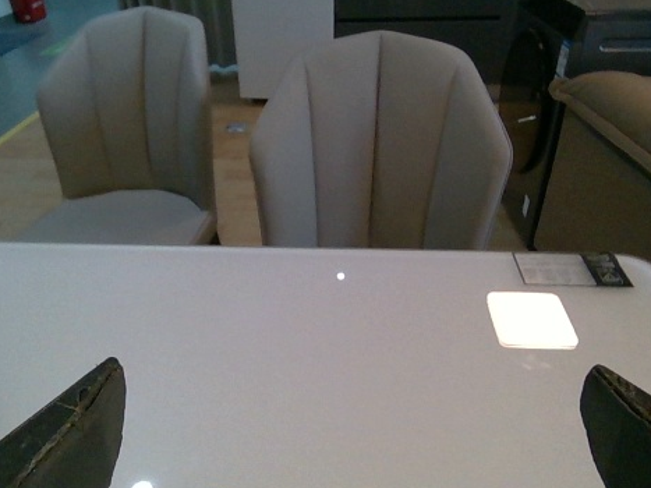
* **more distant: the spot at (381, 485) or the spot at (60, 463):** The spot at (381, 485).
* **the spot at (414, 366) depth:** 23.9 in.
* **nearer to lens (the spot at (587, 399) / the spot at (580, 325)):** The spot at (587, 399).
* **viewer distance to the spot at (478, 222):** 40.3 in.
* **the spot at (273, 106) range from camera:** 39.3 in.
